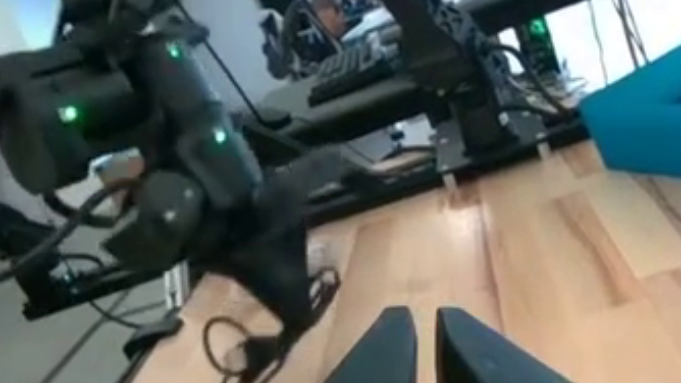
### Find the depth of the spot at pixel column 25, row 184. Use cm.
37.8

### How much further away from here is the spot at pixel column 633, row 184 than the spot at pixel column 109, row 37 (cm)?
17.8

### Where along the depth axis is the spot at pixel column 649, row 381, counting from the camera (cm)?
33.7

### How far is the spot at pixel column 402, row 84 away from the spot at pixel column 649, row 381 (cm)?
76.1

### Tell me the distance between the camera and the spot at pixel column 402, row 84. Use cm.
104.7

